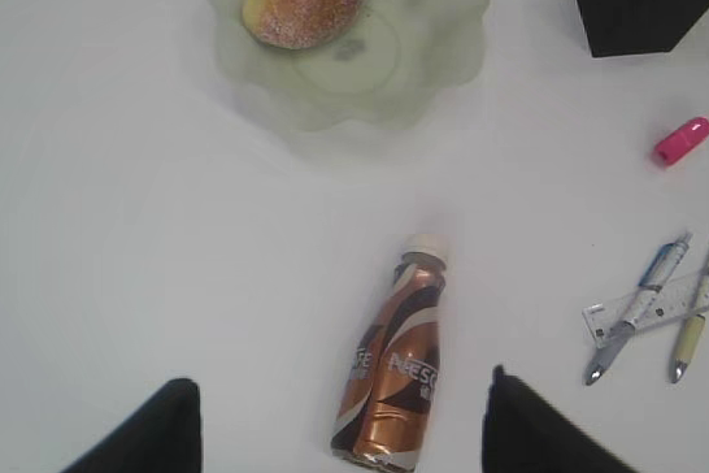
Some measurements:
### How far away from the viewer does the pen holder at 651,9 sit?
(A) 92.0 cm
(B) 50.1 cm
B

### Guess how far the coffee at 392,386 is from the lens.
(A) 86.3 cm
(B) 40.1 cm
B

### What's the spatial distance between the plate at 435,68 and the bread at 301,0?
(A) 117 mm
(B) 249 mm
A

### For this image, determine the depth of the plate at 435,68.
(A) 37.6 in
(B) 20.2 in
B

